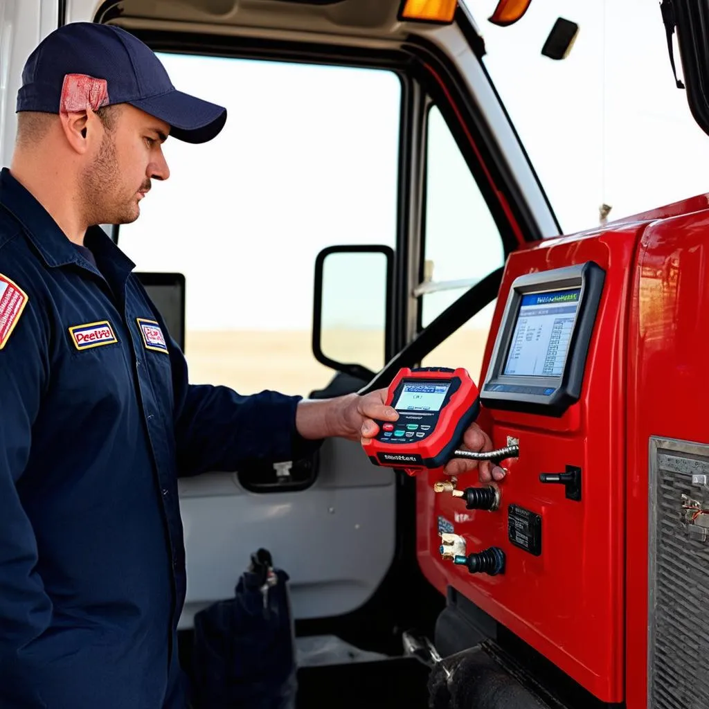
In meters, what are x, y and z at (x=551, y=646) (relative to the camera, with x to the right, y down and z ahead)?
(0.33, 0.48, 1.41)

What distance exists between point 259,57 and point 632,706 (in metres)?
2.02

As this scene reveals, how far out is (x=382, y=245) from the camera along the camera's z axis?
9.12 ft

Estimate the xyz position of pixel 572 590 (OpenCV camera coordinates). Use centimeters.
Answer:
(35, 38, 135)

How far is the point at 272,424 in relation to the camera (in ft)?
5.98

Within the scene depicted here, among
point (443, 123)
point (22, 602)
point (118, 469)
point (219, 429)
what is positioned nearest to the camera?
point (22, 602)

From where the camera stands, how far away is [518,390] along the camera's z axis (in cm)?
143

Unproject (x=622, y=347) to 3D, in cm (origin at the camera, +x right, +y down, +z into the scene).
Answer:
(41, -1, 129)

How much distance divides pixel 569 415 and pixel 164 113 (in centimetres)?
84

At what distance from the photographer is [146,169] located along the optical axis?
1.46m

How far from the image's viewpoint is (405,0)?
201cm

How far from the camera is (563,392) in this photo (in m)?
1.30

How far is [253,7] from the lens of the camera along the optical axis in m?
2.34

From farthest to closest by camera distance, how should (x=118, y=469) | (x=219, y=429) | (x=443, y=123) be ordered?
(x=443, y=123)
(x=219, y=429)
(x=118, y=469)

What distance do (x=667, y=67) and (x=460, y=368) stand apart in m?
0.62

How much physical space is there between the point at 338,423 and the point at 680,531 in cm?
77

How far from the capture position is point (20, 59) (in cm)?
164

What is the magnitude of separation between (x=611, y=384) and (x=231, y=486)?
1.62m

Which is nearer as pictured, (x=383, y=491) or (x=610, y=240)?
(x=610, y=240)

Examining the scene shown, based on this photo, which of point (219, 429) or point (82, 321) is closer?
point (82, 321)

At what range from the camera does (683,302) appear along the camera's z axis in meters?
1.17

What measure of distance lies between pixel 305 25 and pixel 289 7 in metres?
0.08

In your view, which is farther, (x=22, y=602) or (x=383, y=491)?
(x=383, y=491)
